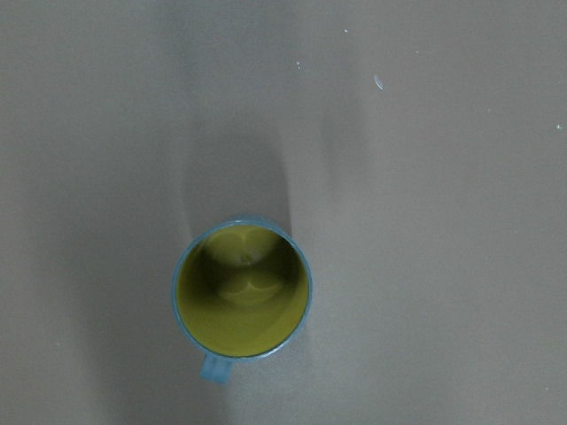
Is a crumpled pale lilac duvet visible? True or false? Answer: False
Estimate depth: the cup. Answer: It's about 33.6 centimetres away.
